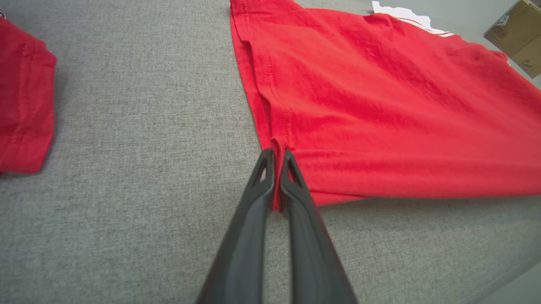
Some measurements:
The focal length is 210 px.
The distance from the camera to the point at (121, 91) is 5.5 in.
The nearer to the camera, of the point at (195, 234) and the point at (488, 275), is the point at (195, 234).
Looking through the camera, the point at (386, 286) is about 5.0 in away.
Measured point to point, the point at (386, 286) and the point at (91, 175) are 7.5 in apart.
